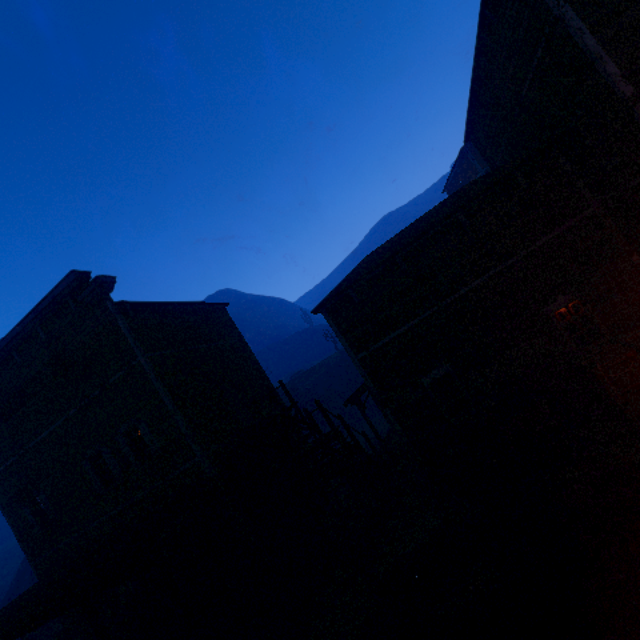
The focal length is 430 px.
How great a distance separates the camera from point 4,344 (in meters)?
15.5

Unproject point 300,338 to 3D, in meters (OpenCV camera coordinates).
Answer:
(-3.78, 3.50, 73.91)

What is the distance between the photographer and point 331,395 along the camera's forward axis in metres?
39.9

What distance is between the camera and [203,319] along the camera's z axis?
768 inches

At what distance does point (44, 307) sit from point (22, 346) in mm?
2230

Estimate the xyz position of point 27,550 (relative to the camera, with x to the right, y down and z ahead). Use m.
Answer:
(-12.22, 9.59, 16.10)

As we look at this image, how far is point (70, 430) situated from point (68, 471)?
167 centimetres

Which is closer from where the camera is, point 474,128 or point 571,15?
point 571,15

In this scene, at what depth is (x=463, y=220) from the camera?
13.3m

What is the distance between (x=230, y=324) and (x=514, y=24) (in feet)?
51.2

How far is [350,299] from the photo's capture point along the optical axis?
47.0ft

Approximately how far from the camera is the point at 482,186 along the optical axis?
13.5 metres

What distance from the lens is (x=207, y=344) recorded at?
725 inches

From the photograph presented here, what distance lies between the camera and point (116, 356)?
47.8 ft

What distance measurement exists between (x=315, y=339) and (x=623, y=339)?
63294mm

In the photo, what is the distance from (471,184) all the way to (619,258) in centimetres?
475

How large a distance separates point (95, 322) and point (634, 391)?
16052 millimetres

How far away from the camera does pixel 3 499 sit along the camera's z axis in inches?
643

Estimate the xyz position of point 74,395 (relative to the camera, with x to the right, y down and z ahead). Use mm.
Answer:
(-9264, 2863, 15119)
